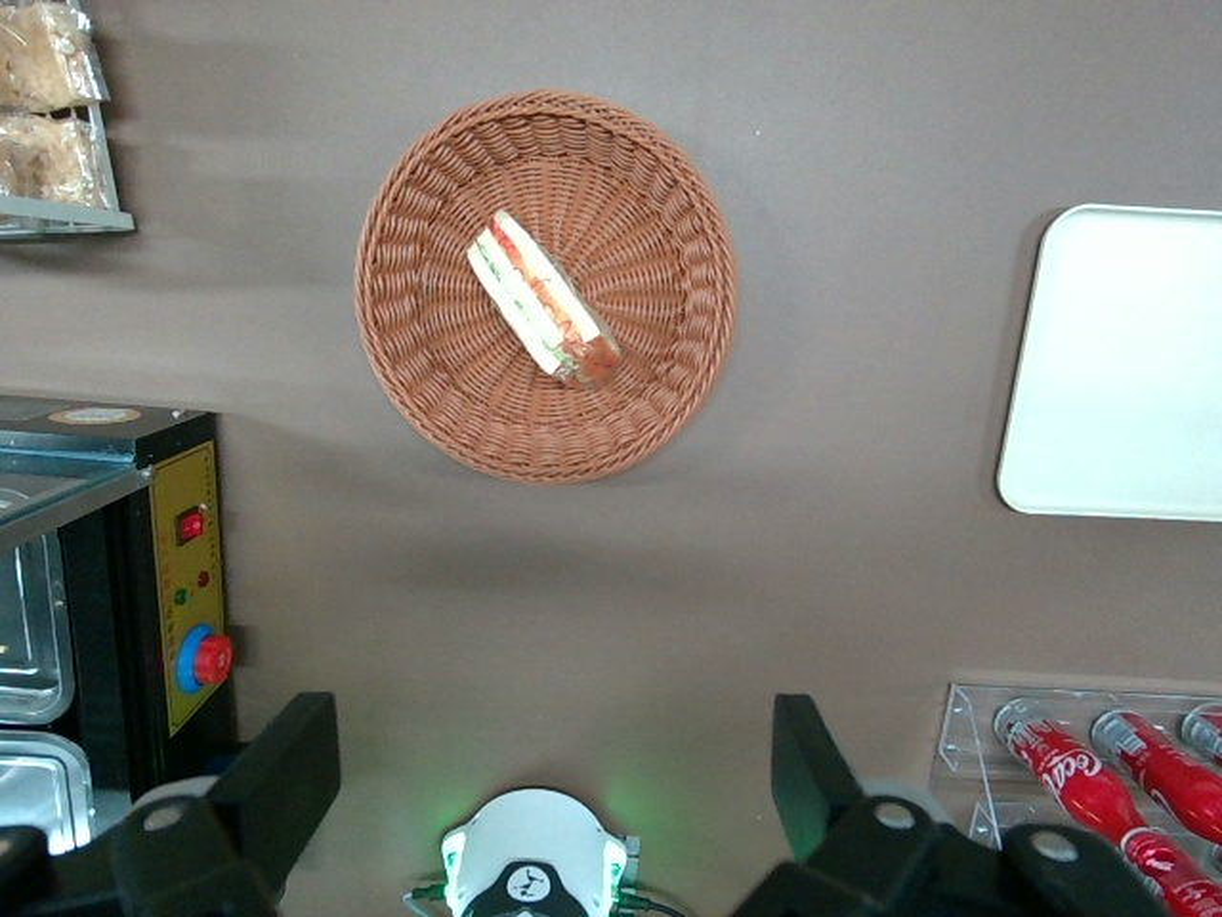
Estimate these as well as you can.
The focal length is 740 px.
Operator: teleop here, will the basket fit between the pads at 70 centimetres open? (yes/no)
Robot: yes
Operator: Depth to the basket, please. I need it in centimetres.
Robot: Depth: 60.6 centimetres.
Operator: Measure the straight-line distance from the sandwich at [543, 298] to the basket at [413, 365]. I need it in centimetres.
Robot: Just about 14.5 centimetres.
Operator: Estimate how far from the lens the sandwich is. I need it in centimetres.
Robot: 52.4 centimetres.
